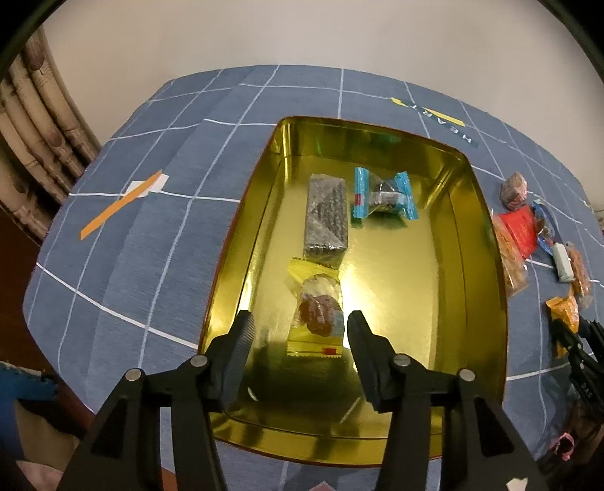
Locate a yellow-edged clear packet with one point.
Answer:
(316, 310)

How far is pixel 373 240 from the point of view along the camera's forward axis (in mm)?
178

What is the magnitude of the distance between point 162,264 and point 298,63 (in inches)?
17.30

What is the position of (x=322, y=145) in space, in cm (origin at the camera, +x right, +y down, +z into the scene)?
(2.0, -10.4, 20.0)

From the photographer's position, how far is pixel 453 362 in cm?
13.4

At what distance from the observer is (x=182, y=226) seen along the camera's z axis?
18.6 centimetres

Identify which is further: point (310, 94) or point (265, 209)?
point (310, 94)

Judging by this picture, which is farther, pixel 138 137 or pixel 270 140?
pixel 138 137

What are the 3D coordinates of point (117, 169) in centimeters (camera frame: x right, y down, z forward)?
(-26.0, -12.4, 23.5)

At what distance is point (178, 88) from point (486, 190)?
0.562 meters

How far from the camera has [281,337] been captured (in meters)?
0.147

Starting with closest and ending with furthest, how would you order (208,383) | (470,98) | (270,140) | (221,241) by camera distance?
(208,383), (270,140), (221,241), (470,98)

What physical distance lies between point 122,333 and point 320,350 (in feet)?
0.525

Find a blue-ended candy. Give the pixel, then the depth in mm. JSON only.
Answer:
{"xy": [383, 193], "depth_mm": 168}

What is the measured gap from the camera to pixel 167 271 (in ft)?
0.554

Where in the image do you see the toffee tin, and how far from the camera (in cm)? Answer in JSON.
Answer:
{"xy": [487, 242], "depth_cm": 13.0}

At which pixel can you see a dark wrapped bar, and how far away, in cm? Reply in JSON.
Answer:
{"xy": [325, 213], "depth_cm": 14.5}

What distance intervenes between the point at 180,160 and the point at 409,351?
0.932ft

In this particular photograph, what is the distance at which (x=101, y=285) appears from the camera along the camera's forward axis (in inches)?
6.45

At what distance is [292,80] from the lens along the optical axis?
0.310 metres

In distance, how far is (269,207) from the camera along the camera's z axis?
0.189 meters
